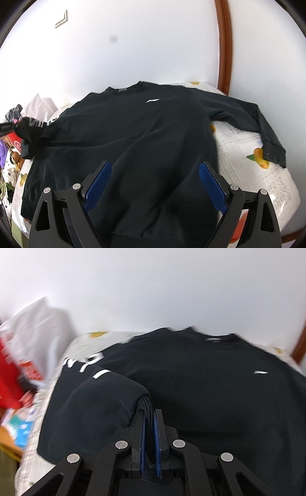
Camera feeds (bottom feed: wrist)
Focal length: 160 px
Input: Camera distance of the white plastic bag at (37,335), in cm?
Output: 37.4 cm
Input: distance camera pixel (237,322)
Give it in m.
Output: 0.498 m
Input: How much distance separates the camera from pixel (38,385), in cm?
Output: 48.5 cm
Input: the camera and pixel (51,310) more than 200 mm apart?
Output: Yes
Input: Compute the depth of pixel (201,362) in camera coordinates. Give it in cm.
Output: 39.5 cm
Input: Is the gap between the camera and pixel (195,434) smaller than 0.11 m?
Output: No
